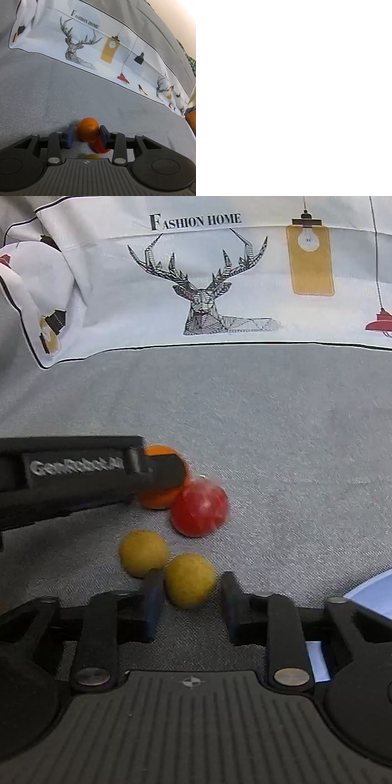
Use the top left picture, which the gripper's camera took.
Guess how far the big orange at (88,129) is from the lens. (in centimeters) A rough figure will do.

The big orange at (88,129) sits about 14 centimeters away.

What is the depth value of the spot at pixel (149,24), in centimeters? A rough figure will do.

Estimated at 44 centimeters.

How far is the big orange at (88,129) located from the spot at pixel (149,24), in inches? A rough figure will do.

It comes to 23 inches.

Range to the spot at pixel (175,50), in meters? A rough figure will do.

Close to 0.58 meters.

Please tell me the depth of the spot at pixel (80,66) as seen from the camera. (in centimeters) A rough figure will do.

The depth is 36 centimeters.

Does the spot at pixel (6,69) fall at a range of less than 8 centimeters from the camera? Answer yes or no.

no

